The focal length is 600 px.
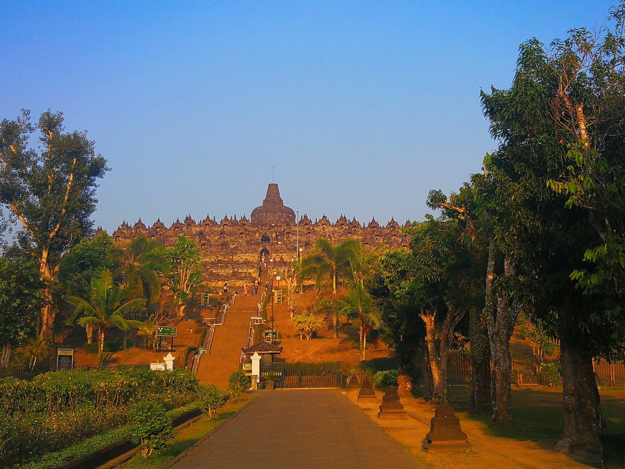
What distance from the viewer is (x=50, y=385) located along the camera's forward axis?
13934 millimetres

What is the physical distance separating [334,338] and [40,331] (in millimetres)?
20963

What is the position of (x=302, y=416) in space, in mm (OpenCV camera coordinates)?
(-280, 5420, 18108)

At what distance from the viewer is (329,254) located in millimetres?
43812

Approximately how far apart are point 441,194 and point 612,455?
1020cm

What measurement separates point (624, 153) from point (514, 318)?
7390 mm

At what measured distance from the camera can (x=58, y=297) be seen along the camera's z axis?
1688 inches

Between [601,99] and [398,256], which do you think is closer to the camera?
[601,99]

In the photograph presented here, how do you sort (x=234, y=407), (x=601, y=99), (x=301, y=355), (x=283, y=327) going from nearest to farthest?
(x=601, y=99) < (x=234, y=407) < (x=301, y=355) < (x=283, y=327)

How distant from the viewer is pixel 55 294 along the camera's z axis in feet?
139

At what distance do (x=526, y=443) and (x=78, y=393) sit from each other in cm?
1019

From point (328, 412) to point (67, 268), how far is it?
3283 cm

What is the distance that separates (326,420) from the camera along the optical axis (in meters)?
16.7

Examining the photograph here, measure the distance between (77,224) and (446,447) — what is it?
41025mm

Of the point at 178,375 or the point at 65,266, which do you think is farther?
the point at 65,266

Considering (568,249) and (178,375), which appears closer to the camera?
(568,249)

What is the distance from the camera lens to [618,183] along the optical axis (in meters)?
9.02

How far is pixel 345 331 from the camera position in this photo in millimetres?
47135

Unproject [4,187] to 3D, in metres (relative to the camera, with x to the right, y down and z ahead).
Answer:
(-22.00, -3.37, 44.07)

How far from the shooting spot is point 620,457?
9162 mm

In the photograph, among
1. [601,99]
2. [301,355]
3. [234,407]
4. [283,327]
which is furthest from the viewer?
[283,327]

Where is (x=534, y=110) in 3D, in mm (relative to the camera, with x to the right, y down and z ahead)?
(3919, -2194, 10509)

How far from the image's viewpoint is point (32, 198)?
1766 inches
